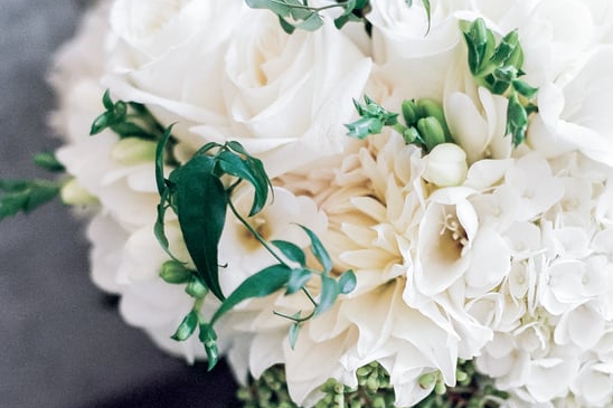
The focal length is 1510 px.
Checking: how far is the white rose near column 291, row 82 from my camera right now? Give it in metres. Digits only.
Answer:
0.466
